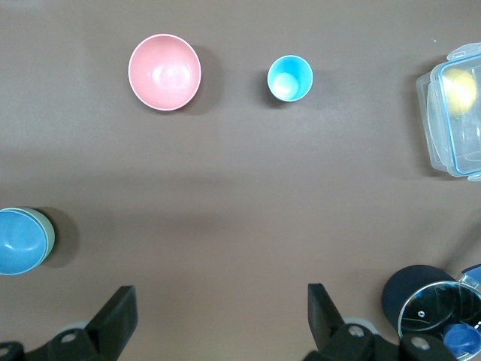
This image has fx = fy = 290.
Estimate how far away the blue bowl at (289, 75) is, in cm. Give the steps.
Real size ≈ 8.5 cm
Edges: (290, 55), (290, 101)
Size in the image = 101 − 55 = 46 px
Depth = focal length × real size ÷ size in the image = 290 × 8.5 ÷ 46 = 53.6 cm
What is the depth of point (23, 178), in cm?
62.6
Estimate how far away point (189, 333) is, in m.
0.662
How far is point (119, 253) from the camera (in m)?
0.642
